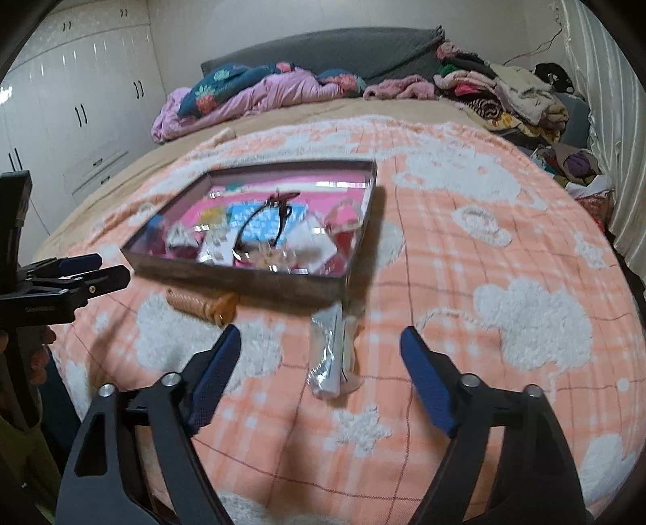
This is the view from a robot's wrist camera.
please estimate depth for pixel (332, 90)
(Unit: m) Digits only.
1.235

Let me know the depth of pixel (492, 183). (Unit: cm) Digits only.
31.6

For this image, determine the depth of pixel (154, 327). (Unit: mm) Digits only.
210

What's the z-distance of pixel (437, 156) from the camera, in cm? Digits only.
42.1

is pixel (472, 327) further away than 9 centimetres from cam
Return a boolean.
True

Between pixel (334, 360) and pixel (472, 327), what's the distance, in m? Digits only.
0.109

